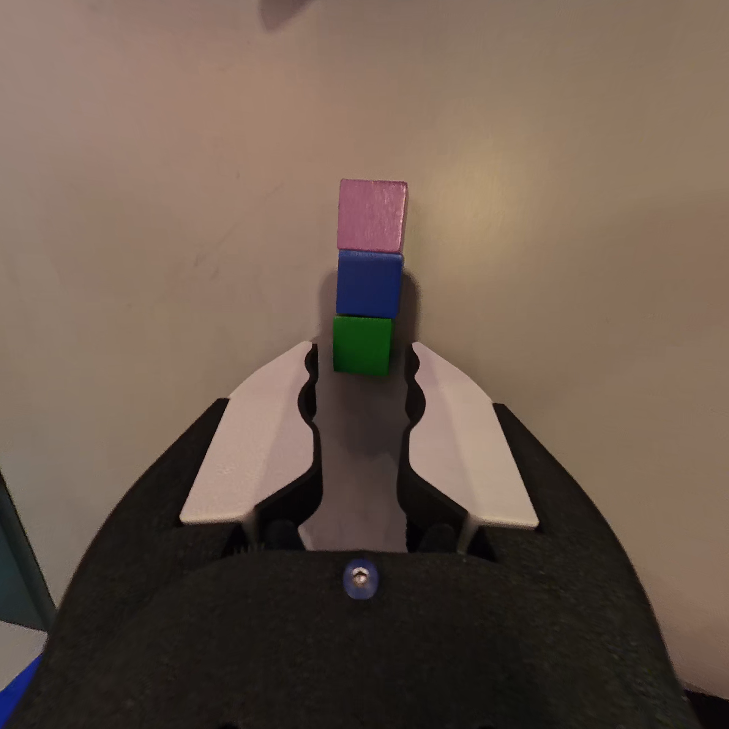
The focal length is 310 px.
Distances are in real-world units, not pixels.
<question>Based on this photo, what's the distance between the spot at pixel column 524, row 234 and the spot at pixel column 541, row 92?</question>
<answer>2 inches</answer>
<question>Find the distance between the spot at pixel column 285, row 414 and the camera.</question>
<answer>3 inches</answer>
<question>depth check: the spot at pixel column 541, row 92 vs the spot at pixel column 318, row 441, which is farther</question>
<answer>The spot at pixel column 541, row 92</answer>
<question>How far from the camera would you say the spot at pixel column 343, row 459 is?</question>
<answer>7 inches</answer>
